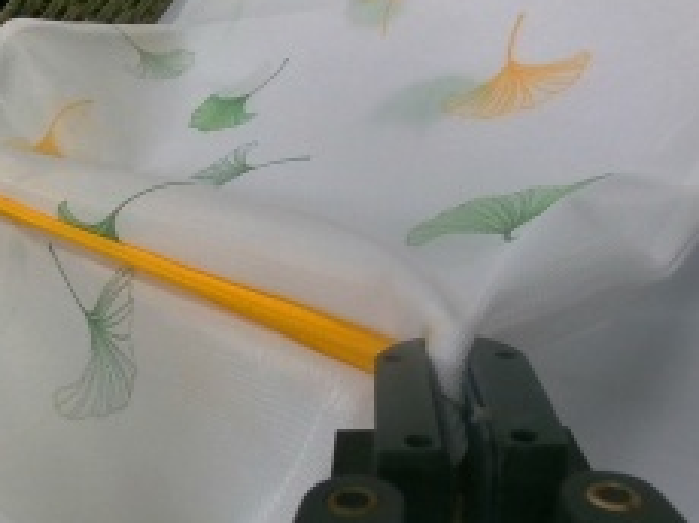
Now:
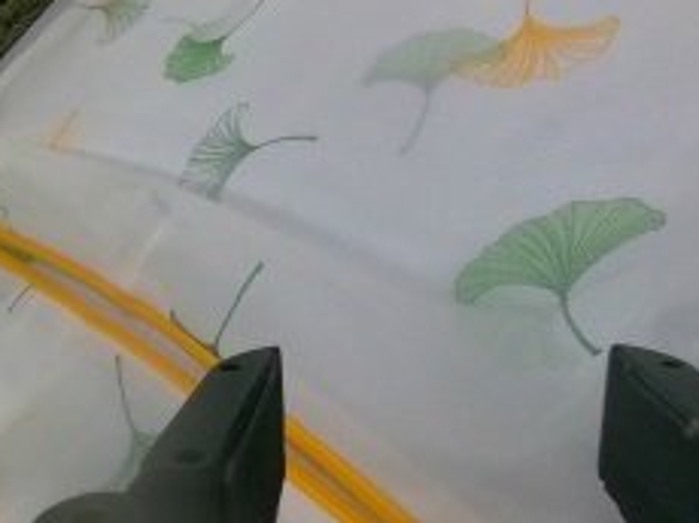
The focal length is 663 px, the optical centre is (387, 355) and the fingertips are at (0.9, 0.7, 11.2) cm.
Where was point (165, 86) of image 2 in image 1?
[190, 133]
